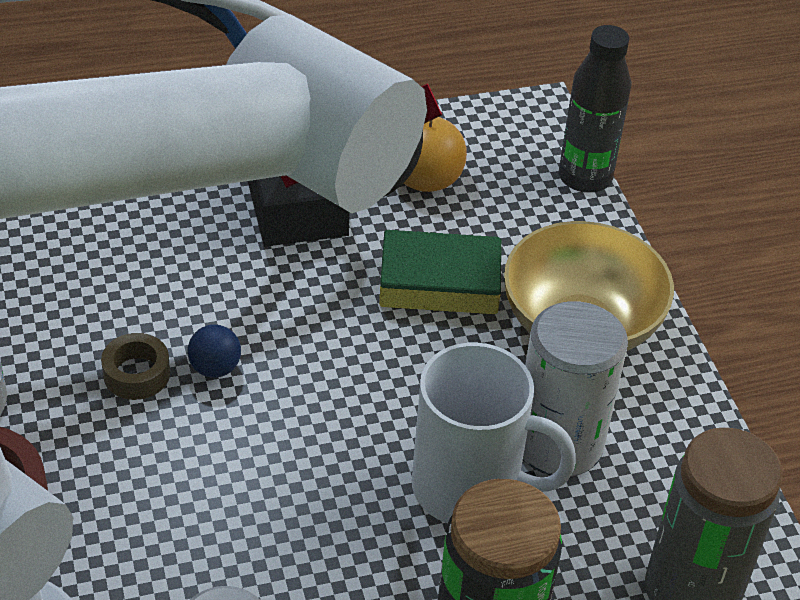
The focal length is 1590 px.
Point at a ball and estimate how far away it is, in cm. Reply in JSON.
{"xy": [214, 351], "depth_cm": 116.8}
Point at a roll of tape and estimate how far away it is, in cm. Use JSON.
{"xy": [139, 381], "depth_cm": 116.6}
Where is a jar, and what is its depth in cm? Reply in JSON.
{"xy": [501, 544], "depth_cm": 96.8}
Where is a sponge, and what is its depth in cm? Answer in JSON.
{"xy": [441, 272], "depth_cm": 124.4}
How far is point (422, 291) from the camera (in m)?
1.238
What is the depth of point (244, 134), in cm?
78.3
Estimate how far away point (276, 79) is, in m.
0.802
